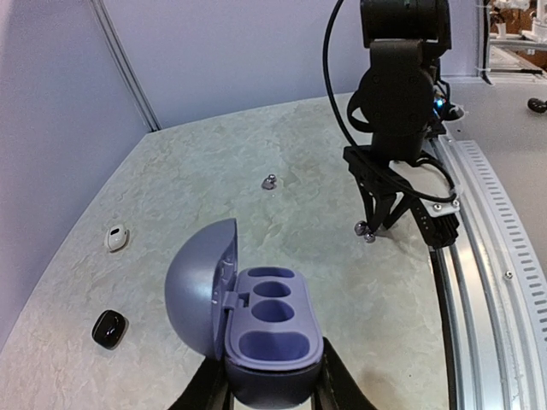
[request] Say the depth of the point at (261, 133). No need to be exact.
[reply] 0.64 m
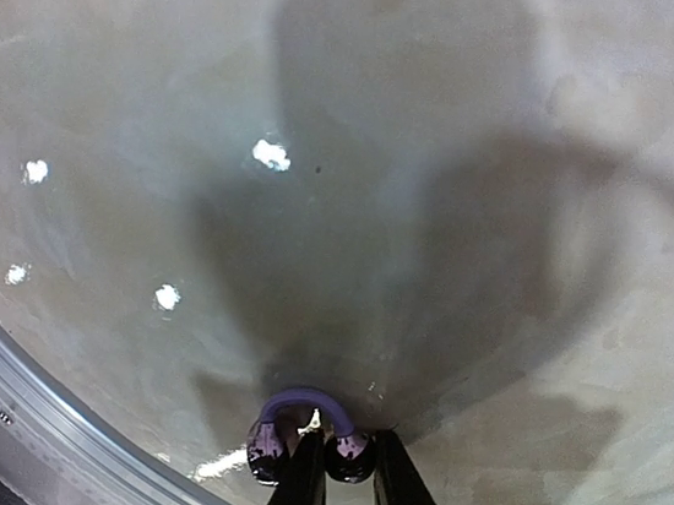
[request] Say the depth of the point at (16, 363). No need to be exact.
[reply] 0.14 m
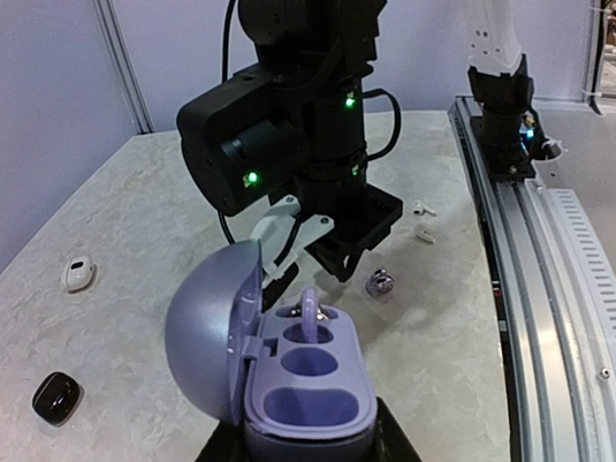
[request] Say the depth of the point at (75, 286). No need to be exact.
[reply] 0.44 m
